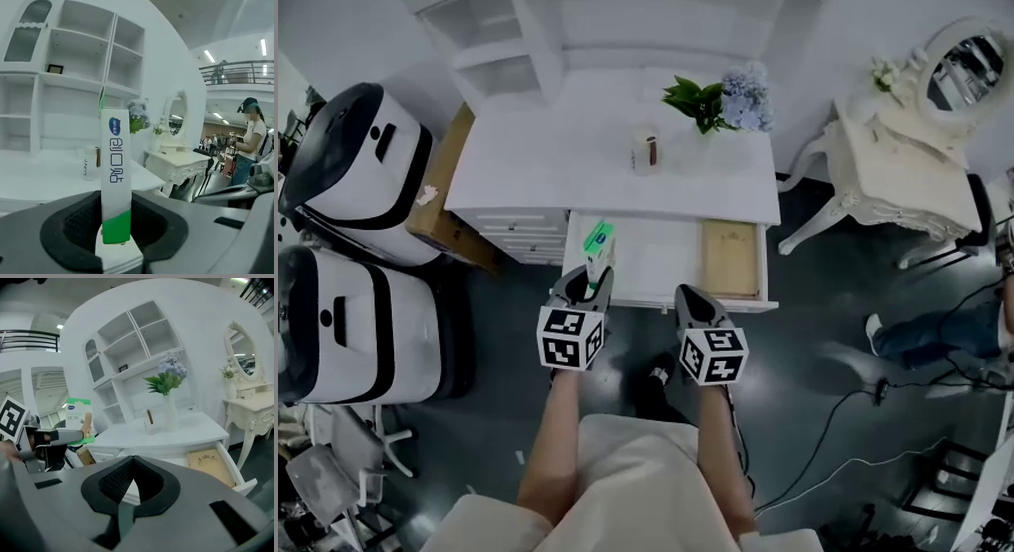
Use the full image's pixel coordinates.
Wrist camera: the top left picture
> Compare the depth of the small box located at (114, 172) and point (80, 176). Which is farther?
point (80, 176)
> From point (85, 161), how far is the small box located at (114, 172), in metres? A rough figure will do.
0.38
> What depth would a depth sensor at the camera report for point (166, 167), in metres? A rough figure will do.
1.03
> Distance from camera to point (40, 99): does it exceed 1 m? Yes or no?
No
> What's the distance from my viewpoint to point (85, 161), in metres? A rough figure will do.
0.41
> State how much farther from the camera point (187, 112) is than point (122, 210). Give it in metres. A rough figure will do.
1.55
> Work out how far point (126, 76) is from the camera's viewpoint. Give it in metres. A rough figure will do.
0.93
